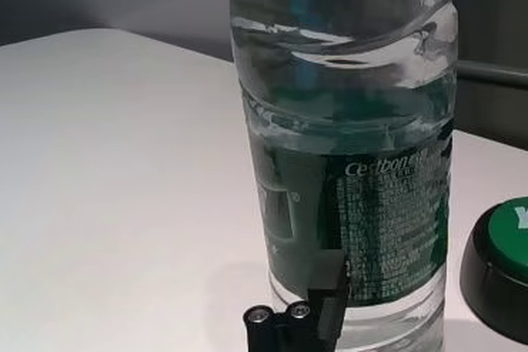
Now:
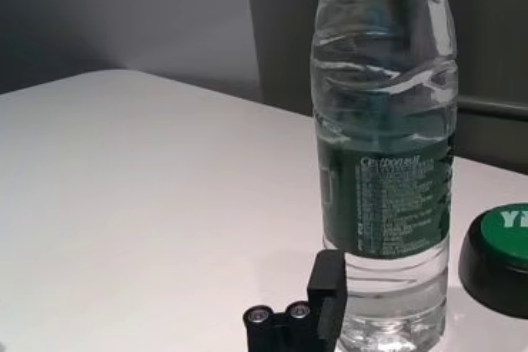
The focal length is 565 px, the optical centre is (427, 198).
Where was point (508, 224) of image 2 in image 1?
[524, 224]
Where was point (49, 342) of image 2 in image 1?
out of view
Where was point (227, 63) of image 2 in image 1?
[216, 23]
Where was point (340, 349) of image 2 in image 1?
out of view
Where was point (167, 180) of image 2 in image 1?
[133, 157]
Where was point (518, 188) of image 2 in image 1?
out of view
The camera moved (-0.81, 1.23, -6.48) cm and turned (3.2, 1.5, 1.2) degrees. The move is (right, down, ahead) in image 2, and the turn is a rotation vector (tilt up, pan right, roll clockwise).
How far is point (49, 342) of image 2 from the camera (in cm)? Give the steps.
In image 1: out of view, so can't triangulate
Estimated depth ≈ 30.0 cm
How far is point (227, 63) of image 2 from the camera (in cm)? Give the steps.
In image 1: (216, 23)
Lens distortion: small
Corrected for the turn = (216, 23) rotated by (-3.2, -1.5, -1.2) degrees = (199, 60)
Disparity in x = 199 − 227 = -28 px
Pixels from centre = 199 − 427 = -228 px
Depth = (focal length × move right − pixels from centre × move ahead) / disparity = (565 × (-0.81) − (-228) × (-6.48)) / (-28) = (-457.65 − 1477.44) / (-28) = -1935.09 / (-28) = 69.1 cm
